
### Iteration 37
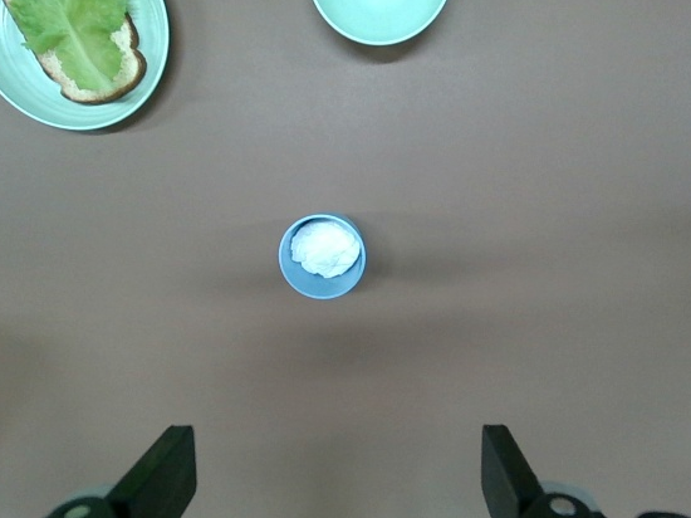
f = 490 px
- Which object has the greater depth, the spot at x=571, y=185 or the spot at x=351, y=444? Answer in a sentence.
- Of the spot at x=571, y=185 and the spot at x=351, y=444, the more distant from the viewpoint is the spot at x=351, y=444.
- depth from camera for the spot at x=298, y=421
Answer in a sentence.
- The estimated depth of the spot at x=298, y=421 from the camera is 59.8 cm.
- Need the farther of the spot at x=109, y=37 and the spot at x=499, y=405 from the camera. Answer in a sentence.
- Of the spot at x=109, y=37 and the spot at x=499, y=405, the one farther from the camera is the spot at x=499, y=405.
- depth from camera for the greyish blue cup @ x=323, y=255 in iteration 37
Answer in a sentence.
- The scene depth at the greyish blue cup @ x=323, y=255 in iteration 37 is 50.6 cm.

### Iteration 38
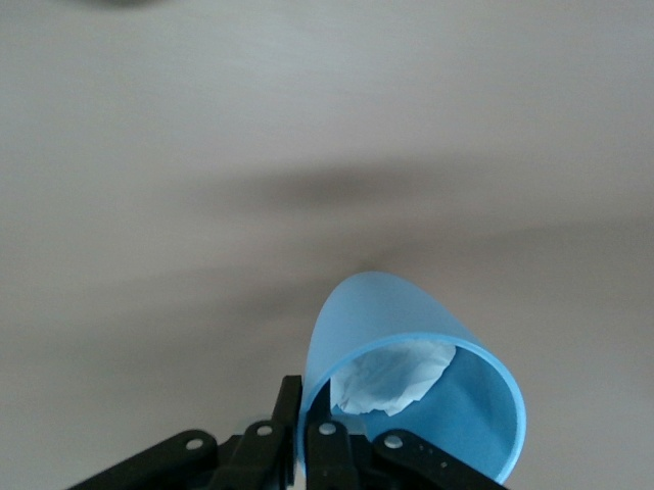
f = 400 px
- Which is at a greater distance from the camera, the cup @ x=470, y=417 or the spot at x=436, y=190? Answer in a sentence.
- Out of the cup @ x=470, y=417 and the spot at x=436, y=190, the one further from the camera is the spot at x=436, y=190.
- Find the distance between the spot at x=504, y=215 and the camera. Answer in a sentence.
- The camera sees the spot at x=504, y=215 at a depth of 30.7 cm.
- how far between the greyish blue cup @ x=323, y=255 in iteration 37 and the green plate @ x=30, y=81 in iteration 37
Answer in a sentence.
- Between the greyish blue cup @ x=323, y=255 in iteration 37 and the green plate @ x=30, y=81 in iteration 37, the distance is 35.8 cm.
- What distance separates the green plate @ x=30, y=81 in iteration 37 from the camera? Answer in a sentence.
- The green plate @ x=30, y=81 in iteration 37 lies at roughly 52.1 cm from the camera.
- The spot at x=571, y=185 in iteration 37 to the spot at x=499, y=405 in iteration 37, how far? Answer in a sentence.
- The spot at x=499, y=405 in iteration 37 lies at a distance from the spot at x=571, y=185 in iteration 37 of about 27.1 cm.
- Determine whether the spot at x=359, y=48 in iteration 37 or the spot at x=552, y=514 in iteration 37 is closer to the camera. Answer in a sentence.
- Measured from the camera, the closer of the spot at x=359, y=48 in iteration 37 and the spot at x=552, y=514 in iteration 37 is the spot at x=552, y=514 in iteration 37.
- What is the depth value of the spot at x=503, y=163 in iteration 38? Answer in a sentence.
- The spot at x=503, y=163 in iteration 38 is at a depth of 29.3 cm.
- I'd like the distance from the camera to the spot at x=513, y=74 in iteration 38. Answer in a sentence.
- The spot at x=513, y=74 in iteration 38 has a depth from the camera of 27.3 cm.
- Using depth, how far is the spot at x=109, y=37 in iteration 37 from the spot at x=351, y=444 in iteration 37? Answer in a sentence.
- A string stretched from the spot at x=109, y=37 in iteration 37 to the spot at x=351, y=444 in iteration 37 would measure 52.3 cm.
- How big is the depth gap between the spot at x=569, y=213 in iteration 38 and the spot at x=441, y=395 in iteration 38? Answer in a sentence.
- The extra depth of the spot at x=569, y=213 in iteration 38 over the spot at x=441, y=395 in iteration 38 is 12.1 cm.
